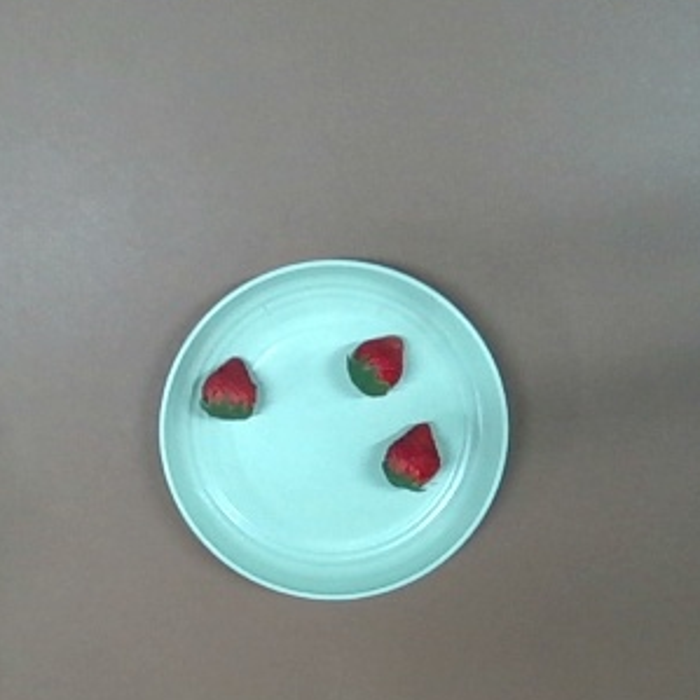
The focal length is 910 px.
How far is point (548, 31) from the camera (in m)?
0.484
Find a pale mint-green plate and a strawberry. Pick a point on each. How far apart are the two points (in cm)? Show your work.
Pale mint-green plate: at (282, 492), depth ~ 55.3 cm
Strawberry: at (413, 462), depth ~ 51.8 cm
Gap across the image ~ 7.6 cm
Depth gap = 55.3 - 51.8 = 3.5 cm
Straight-line distance = sqrt(gap across the image**2 + depth gap**2) = sqrt(7.6**2 + 3.5**2) = 8.4 cm
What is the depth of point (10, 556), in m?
0.582
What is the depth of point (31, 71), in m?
0.510
